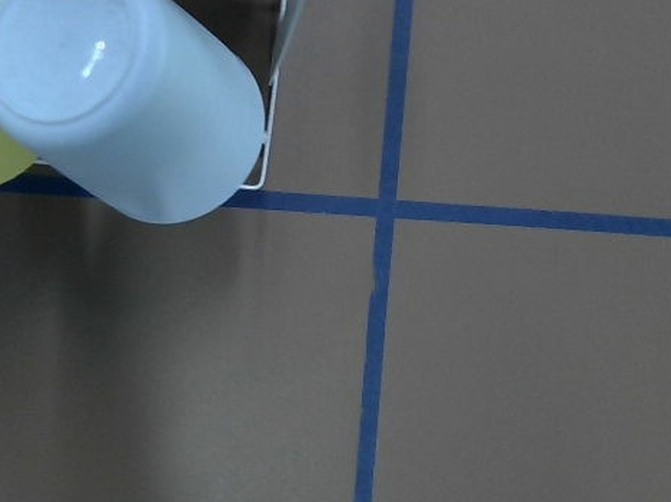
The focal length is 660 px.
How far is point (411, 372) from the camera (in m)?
0.35
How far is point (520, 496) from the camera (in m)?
0.36
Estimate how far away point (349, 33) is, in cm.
34.2
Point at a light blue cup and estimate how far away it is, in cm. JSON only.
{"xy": [100, 76], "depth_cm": 17.5}
